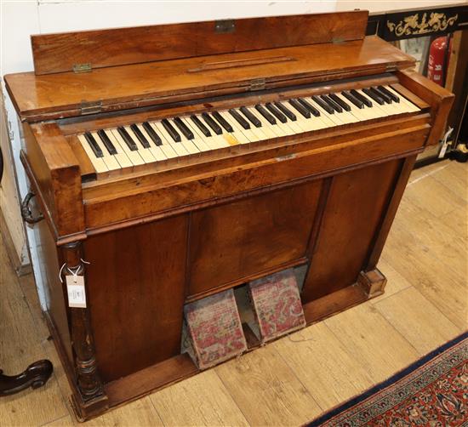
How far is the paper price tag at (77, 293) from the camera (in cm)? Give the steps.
Opposite edges: (74, 274), (77, 308)
Real span ≈ 9.0 cm
Span in the image = √((77 − 74)² + (308 − 274)²) = 34 px
Focal length ≈ 550 px
Depth = focal length × real span ÷ span in the image = 550 × 9.0 ÷ 34 = 145.6 cm
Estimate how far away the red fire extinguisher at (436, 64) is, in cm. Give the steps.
Opposite edges: (444, 35), (439, 85)
Real span ≈ 26.8 cm
Span in the image = √((444 − 439)² + (85 − 35)²) = 50 px
Depth = focal length × real span ÷ span in the image = 550 × 26.8 ÷ 50 = 294.8 cm
